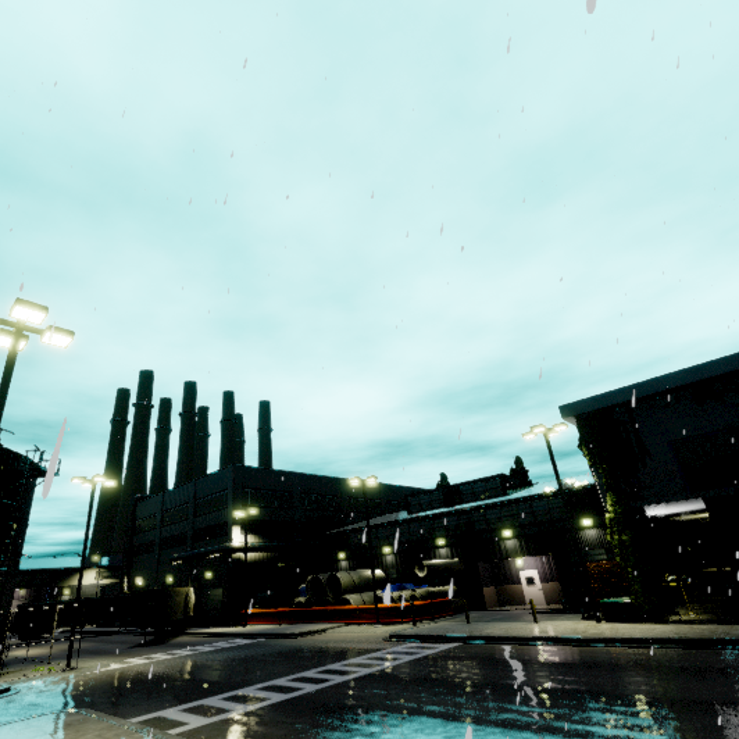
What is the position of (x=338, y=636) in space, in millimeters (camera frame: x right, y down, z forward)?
(-2040, 16972, 27321)

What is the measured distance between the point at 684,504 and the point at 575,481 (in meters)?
14.7

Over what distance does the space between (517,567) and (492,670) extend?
2290 centimetres

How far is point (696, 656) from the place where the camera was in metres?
14.9

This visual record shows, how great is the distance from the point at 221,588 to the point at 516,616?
28091 mm

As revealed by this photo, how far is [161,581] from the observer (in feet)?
163

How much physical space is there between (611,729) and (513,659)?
8329mm

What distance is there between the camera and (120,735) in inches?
399

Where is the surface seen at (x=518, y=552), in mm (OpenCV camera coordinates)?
(11255, 14219, 34353)

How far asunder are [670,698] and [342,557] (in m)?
37.7

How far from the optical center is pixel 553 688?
12.5 m

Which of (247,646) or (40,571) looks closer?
(247,646)

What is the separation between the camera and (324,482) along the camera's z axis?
54.9 metres

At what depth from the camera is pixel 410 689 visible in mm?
13464

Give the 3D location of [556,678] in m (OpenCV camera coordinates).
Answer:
(5.56, 9.39, 13.49)

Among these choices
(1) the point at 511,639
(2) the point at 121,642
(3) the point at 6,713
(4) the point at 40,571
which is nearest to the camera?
(3) the point at 6,713

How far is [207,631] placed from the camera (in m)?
35.7

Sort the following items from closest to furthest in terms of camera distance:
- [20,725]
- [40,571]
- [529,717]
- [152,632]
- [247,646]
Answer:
[529,717]
[20,725]
[247,646]
[152,632]
[40,571]

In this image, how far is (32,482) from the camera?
2901cm

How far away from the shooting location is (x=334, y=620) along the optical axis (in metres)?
32.9

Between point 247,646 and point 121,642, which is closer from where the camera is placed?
point 247,646

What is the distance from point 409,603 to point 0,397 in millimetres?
27721

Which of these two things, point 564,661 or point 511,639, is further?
point 511,639
